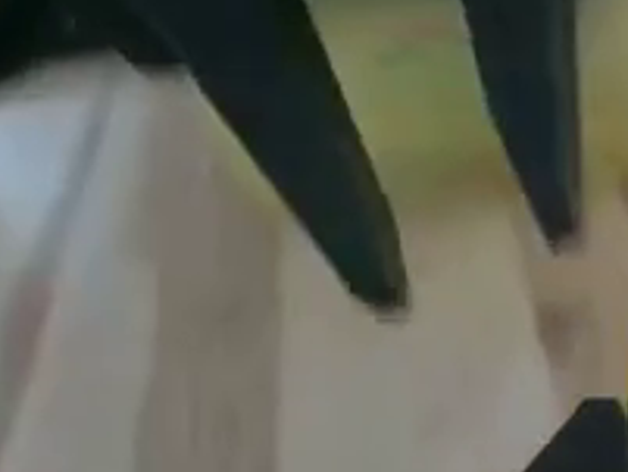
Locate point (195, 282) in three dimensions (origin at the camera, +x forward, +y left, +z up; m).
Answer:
(0.402, 0.042, -0.018)

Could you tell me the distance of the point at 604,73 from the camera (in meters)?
0.368

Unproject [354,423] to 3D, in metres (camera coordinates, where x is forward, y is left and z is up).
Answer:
(0.322, -0.014, -0.059)

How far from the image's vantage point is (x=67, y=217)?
46.1cm

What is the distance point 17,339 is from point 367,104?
15.4cm

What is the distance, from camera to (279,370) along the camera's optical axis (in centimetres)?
35.1

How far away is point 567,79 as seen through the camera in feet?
0.385

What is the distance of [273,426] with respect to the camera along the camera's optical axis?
331 millimetres

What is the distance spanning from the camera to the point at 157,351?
37.5 cm

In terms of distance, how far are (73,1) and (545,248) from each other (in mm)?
248

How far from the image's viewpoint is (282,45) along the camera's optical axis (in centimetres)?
12.5

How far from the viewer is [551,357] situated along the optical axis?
32.1 cm

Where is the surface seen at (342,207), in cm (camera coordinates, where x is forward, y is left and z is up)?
(11.8, -0.4, 0.3)

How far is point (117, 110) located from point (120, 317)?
16.6 centimetres

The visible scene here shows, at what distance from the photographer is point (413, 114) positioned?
385 mm

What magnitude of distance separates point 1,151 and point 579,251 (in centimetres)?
29.3

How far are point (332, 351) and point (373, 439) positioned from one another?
45mm

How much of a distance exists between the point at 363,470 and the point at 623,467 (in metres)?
0.229
